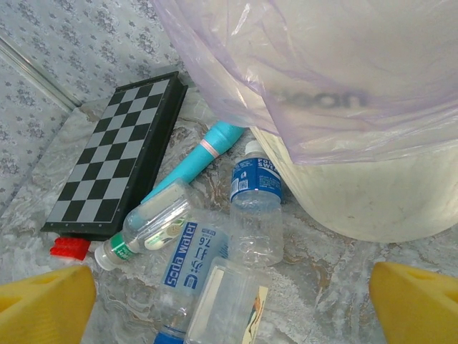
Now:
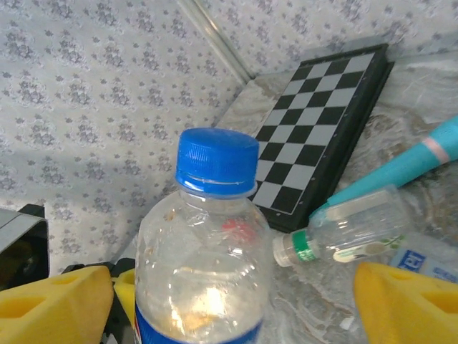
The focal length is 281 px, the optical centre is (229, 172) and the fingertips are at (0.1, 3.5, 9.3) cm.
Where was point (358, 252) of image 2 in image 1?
[163, 237]
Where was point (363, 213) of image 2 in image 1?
[161, 203]
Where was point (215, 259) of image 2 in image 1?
out of view
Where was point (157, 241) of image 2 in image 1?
out of view
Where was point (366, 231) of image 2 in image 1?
[164, 217]
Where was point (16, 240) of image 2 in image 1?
out of view
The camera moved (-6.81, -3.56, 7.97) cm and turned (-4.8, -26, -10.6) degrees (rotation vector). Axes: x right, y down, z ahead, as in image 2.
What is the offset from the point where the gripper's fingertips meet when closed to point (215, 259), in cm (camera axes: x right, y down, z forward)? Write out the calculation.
Match in image 1: out of view, so can't triangulate
Depth ≈ 9.6 cm
Right of the camera = (x - centre x) · depth / focal length = (215 - 229) · 9.6 / 281 = -0.5 cm
Down from the camera = (y - centre y) · depth / focal length = (259 - 172) · 9.6 / 281 = 3.0 cm
From the fingertips = (right, down, depth) - fingertips = (-0.5, 3.0, 9.6) - (0.1, 3.5, 9.3) = (-0.6, -0.5, 0.3) cm
Is that point where the fingertips would close? yes
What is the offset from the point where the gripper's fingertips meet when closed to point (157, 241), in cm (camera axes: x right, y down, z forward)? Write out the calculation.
Match in image 1: out of view, so can't triangulate
Depth ≈ 10.2 cm
Right of the camera = (x - centre x) · depth / focal length = (157 - 229) · 10.2 / 281 = -2.6 cm
Down from the camera = (y - centre y) · depth / focal length = (241 - 172) · 10.2 / 281 = 2.5 cm
From the fingertips = (right, down, depth) - fingertips = (-2.6, 2.5, 10.2) - (0.1, 3.5, 9.3) = (-2.7, -1.0, 0.9) cm
Is that point where the fingertips would close? maybe
